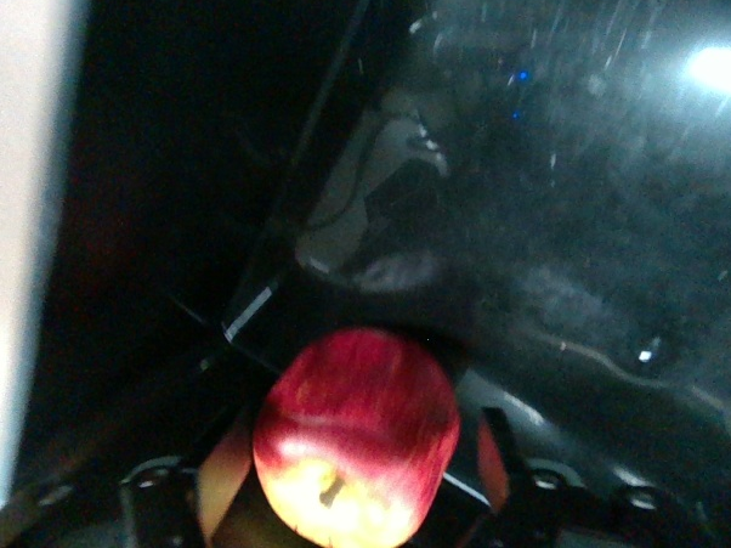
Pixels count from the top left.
claw tip to the apple distance: 3cm.
